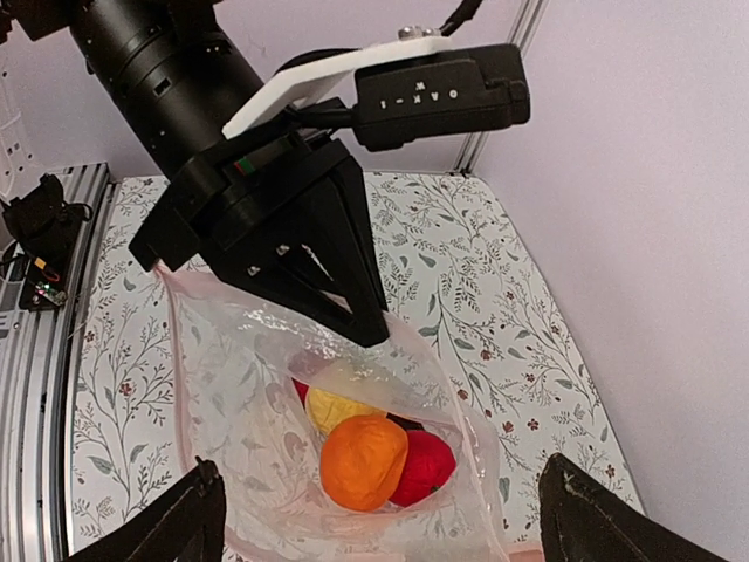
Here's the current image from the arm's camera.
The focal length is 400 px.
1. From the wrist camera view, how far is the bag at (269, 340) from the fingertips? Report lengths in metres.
0.115
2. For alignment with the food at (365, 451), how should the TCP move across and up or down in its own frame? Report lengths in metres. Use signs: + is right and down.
-0.008, 0.132
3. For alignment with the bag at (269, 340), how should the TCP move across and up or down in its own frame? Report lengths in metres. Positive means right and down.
-0.054, 0.023
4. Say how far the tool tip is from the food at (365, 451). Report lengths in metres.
0.180
